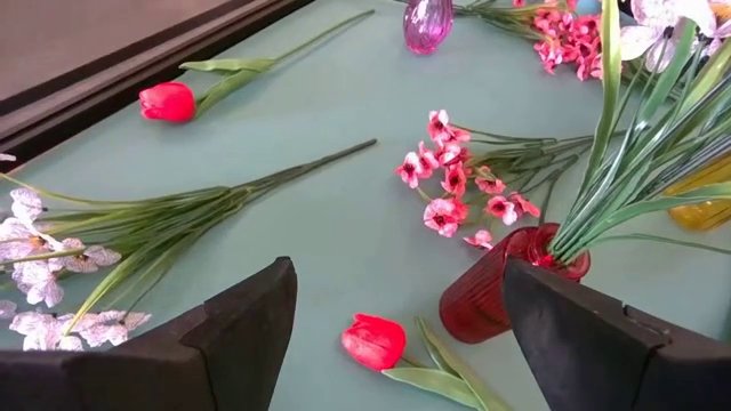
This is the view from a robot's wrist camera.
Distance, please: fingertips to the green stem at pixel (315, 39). 42.9 cm
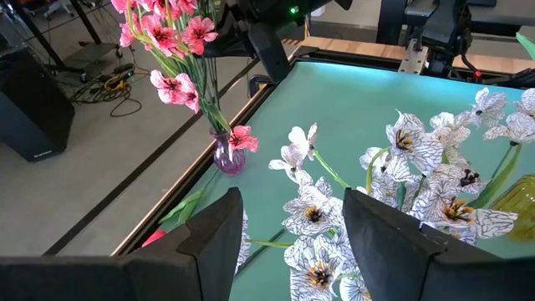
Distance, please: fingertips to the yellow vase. 41.9 cm
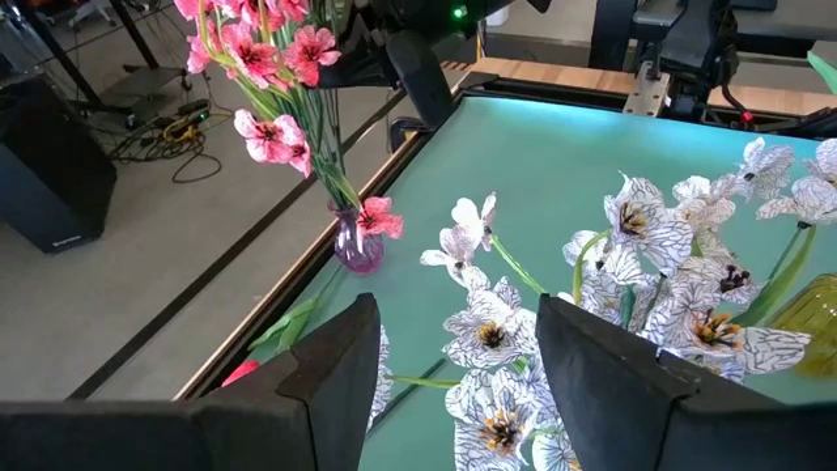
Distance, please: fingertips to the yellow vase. 41.9 cm
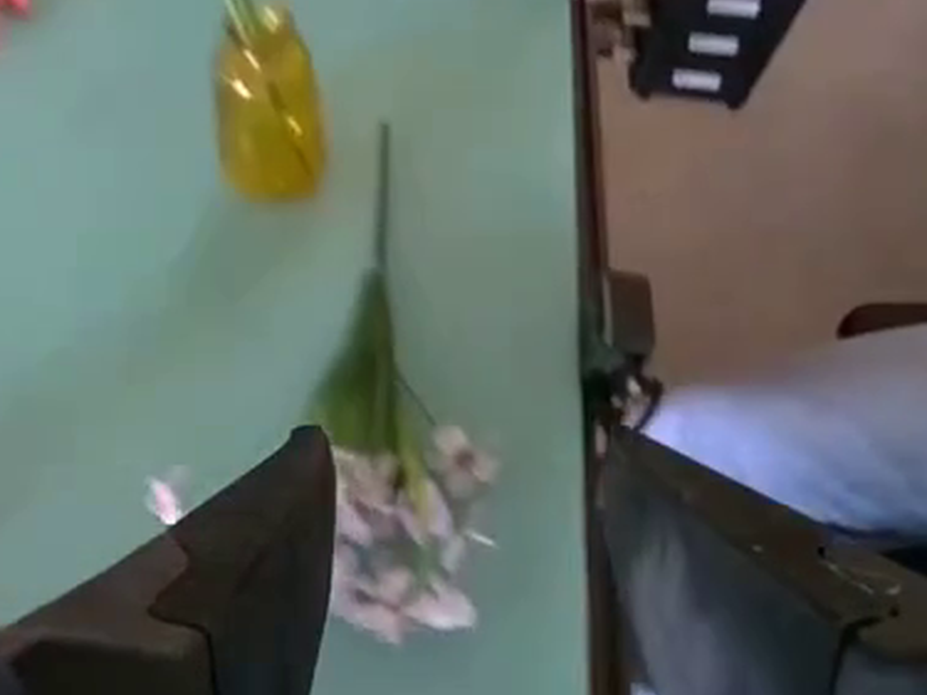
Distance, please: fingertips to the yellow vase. 35.8 cm
